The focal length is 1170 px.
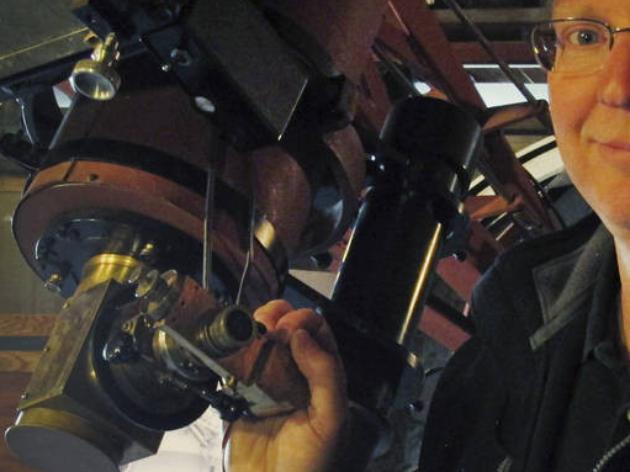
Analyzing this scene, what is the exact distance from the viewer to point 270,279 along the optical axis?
1074mm

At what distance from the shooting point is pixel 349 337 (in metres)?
1.23

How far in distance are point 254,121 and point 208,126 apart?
0.16 ft

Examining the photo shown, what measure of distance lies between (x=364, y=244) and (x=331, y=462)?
0.34 m

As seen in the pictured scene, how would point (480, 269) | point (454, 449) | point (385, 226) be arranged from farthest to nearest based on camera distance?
point (480, 269) > point (385, 226) > point (454, 449)

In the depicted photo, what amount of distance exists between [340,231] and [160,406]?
346 millimetres

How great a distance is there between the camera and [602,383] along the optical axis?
979 millimetres

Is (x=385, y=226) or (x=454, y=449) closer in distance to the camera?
(x=454, y=449)

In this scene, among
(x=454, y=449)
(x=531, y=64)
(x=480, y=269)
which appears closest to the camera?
(x=454, y=449)

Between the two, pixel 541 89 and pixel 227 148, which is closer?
pixel 227 148

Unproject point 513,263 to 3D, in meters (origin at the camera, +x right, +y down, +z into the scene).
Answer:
(0.19, 0.03, 1.13)

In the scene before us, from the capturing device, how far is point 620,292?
3.43 feet

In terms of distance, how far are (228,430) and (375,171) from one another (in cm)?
40

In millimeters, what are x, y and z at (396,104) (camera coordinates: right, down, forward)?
(100, -161, 1434)

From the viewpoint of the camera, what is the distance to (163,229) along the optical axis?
3.21 feet

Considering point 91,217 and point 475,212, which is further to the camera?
point 475,212

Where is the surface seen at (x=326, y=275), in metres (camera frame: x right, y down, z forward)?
(0.03, 0.10, 3.00)

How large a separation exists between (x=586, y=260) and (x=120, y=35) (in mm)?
485

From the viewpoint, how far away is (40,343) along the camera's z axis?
4051 millimetres

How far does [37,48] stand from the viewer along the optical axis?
86cm

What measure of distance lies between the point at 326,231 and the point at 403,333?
0.14 metres

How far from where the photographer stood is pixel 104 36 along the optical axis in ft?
2.76

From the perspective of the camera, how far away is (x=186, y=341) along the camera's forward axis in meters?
0.84
